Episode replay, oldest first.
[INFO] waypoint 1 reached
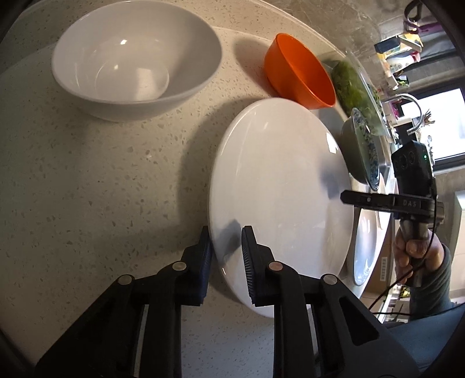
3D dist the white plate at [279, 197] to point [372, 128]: 385 millimeters
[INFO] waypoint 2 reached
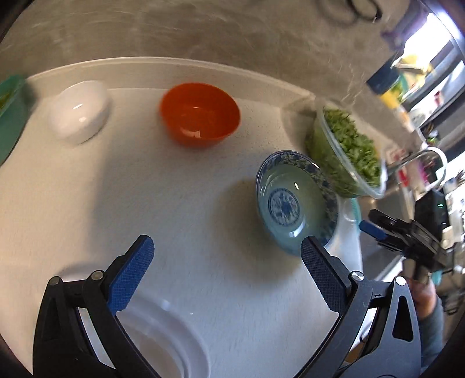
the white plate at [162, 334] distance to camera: 153 millimeters
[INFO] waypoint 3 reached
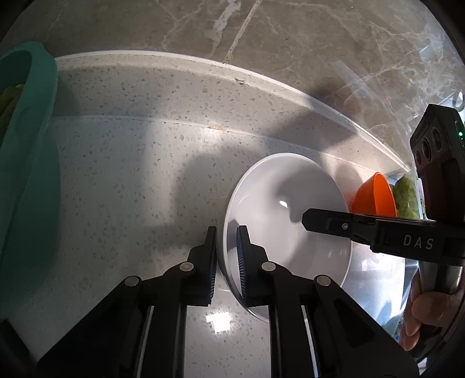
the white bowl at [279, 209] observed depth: 155 millimeters
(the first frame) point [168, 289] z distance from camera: 62 millimeters
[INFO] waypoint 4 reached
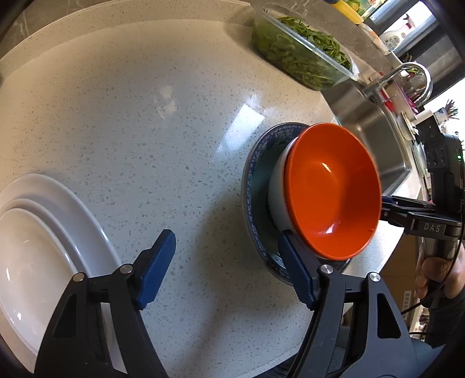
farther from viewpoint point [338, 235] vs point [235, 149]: Point [235, 149]
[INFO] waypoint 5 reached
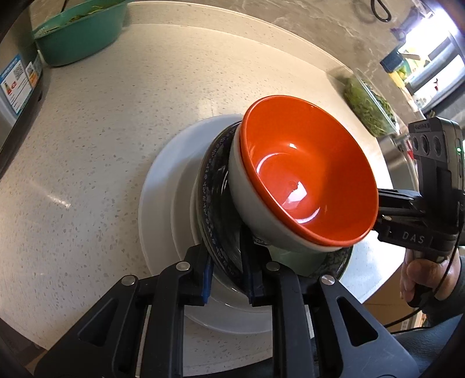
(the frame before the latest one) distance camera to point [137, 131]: 145 millimeters
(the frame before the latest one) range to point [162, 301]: 120 millimeters
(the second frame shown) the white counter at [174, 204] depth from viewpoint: 224 millimeters
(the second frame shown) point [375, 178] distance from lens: 310 millimeters
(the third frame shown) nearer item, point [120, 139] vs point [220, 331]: Point [220, 331]
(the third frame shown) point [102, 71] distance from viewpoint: 81 millimeters
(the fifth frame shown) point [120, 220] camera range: 126 millimeters
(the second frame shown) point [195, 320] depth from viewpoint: 173 millimeters
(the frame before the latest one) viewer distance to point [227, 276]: 143 millimeters
